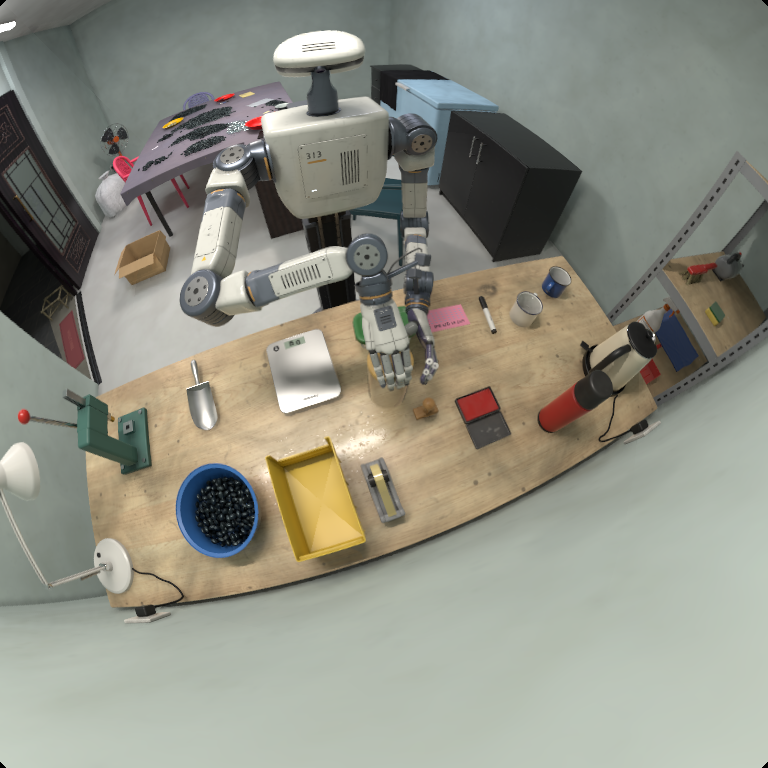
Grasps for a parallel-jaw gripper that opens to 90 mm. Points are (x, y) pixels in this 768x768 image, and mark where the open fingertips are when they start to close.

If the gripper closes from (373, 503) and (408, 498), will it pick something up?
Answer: Yes

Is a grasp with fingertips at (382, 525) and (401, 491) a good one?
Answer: Yes

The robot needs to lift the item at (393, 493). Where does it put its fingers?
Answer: [[367, 494], [396, 483]]

